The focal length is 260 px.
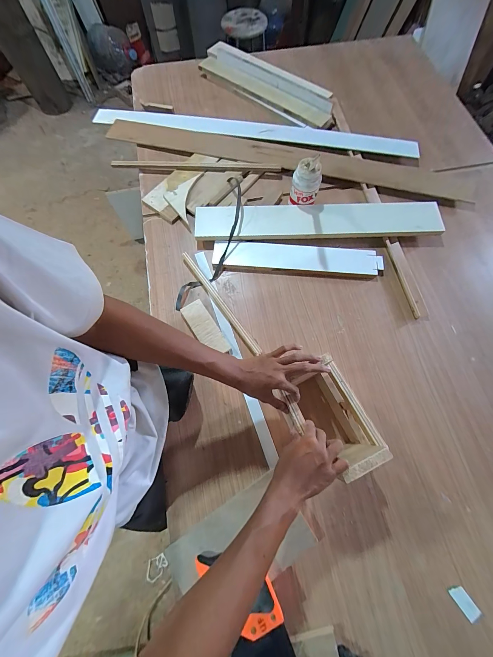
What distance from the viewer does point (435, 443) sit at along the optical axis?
23.70 inches

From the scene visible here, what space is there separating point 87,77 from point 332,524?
289.7cm

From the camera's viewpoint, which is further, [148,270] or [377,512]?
[148,270]

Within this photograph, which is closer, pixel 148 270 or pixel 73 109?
pixel 148 270

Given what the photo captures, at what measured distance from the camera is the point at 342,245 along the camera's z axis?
30.48 inches

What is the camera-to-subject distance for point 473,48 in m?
1.653

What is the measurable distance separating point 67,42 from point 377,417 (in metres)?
2.764

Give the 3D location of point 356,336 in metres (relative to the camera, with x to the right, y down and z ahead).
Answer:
(0.283, 0.022, 0.679)

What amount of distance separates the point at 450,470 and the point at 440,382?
193 mm

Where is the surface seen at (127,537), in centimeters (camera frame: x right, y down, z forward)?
(-52.7, 92.5, 117.0)

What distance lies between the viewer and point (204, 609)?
289 millimetres

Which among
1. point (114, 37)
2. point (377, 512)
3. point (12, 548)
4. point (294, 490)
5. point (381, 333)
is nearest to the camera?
point (12, 548)

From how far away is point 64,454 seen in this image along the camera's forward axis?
256mm

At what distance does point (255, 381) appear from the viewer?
1.550 feet

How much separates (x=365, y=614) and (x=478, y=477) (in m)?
0.360

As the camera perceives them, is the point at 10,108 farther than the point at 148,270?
Yes

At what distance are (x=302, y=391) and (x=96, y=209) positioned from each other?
1.832 meters

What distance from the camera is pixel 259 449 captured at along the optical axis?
59.1 cm

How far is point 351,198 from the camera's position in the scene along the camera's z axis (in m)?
0.834

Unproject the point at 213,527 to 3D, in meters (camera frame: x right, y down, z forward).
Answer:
(-0.065, 0.397, 0.528)

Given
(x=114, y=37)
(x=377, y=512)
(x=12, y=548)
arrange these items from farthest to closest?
(x=114, y=37)
(x=377, y=512)
(x=12, y=548)

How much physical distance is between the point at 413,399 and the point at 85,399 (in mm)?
673

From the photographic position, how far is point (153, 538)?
1166mm
